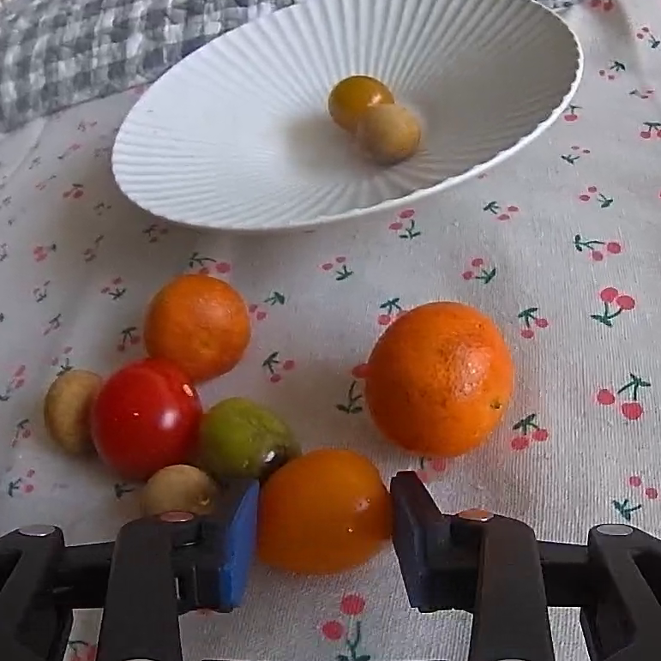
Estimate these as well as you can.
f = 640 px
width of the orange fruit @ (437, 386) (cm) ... 4
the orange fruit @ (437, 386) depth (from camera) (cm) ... 16
